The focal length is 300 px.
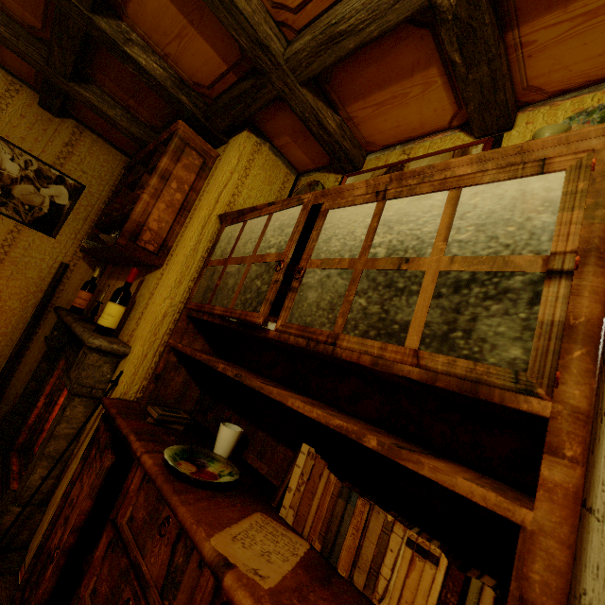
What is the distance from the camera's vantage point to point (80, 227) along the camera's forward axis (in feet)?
9.77

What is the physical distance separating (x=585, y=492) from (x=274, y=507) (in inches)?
36.9

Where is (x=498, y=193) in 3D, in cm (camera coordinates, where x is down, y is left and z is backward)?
(-30, -54, -83)

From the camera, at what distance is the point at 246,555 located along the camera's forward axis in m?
0.78

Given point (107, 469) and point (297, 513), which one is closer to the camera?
point (297, 513)

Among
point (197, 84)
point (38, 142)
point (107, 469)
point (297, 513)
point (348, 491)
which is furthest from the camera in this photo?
point (38, 142)

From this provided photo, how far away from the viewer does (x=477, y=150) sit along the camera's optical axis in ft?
4.79

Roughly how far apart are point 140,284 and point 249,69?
61.1 inches

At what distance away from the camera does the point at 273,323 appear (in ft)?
4.92

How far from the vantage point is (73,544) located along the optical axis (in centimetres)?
111

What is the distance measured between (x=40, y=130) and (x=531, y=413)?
12.9 feet

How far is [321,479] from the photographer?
102 cm

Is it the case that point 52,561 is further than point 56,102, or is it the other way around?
point 56,102

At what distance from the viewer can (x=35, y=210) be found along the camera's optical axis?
273cm

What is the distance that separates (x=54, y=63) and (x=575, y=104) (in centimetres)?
309

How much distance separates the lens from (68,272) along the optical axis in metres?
2.94

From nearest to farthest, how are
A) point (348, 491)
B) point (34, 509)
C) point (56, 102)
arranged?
point (348, 491), point (34, 509), point (56, 102)

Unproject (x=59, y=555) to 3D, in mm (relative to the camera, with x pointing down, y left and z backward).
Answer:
(918, 883, -1098)

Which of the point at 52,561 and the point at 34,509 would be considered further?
the point at 34,509

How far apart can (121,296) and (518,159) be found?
211cm

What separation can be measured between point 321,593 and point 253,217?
1.50 metres

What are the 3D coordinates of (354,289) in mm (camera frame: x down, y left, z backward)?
(-43, -173, -1019)

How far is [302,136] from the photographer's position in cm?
207
